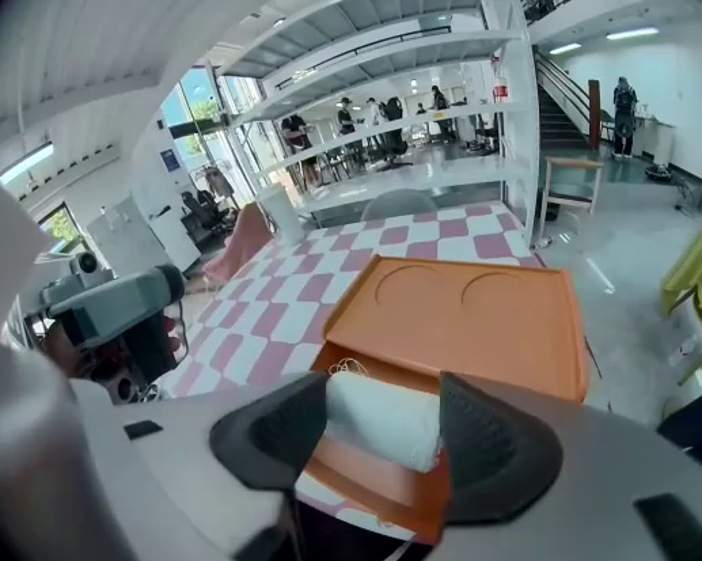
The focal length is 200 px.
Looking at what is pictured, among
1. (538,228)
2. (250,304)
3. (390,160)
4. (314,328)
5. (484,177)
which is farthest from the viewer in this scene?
(390,160)

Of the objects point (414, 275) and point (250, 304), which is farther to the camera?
point (250, 304)

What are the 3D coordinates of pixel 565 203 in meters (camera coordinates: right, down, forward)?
(1.459, -0.538, 0.902)

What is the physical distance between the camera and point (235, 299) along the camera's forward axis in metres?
0.531

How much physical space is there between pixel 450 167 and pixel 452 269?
155.4cm

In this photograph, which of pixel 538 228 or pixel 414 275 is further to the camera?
pixel 538 228

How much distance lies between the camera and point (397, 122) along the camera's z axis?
3.305 feet

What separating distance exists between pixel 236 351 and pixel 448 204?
203.7 centimetres

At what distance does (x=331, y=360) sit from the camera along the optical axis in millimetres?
235

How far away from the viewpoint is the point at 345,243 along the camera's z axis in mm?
541

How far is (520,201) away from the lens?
125.6cm

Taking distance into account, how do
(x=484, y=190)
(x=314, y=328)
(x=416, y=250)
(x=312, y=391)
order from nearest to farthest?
1. (x=312, y=391)
2. (x=314, y=328)
3. (x=416, y=250)
4. (x=484, y=190)

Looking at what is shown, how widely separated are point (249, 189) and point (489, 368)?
22.096 feet

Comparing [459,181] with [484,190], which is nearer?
[459,181]

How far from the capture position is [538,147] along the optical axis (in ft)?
2.553

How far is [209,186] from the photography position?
4.298m

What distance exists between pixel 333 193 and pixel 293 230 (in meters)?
1.209

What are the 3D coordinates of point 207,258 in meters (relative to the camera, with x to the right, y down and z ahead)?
(-2.795, -0.395, 3.653)

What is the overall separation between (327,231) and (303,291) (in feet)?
0.922

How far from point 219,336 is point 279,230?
351 mm

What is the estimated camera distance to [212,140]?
432.1 cm

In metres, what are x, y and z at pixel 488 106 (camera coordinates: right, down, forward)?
(0.753, -1.015, 0.793)

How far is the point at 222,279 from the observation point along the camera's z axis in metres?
1.728
